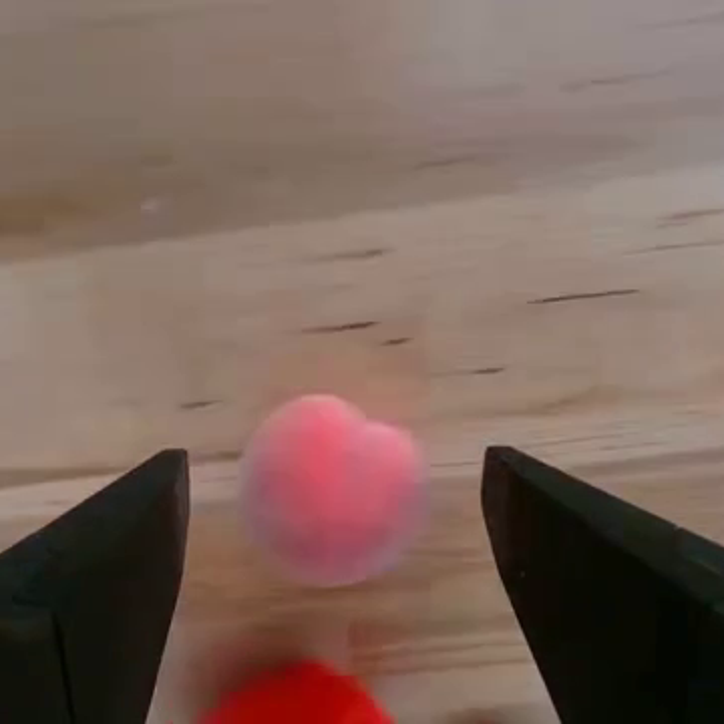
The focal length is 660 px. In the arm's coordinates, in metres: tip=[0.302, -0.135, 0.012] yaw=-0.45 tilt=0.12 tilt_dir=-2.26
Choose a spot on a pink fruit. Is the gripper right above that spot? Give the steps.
Pink fruit: at (328, 485)
Where the gripper would land: (338, 415)
Gap right in the picture ≈ -0.002 m
Gap up in the picture ≈ -0.013 m
Picture right, in the arm's axes = (cos(yaw), sin(yaw)) = (cos(-0.45), sin(-0.45)) = (0.900, -0.435)
Picture up, in the arm's axes = (-sin(yaw), cos(yaw)) = (0.435, 0.900)
Move = gap right × picture right + gap up × picture up = -0.002 × (0.900, -0.435) + (-0.013) × (0.435, 0.900) = (-0.007, -0.011) m
Goal = tip + move = (0.302, -0.135) + (-0.007, -0.011) = (0.295, -0.146) m
Length of the move = √((-0.007)² + (-0.011)²) = 0.013 m
Lined up (within 0.02 m)? 0.013 < 0.02, so yes
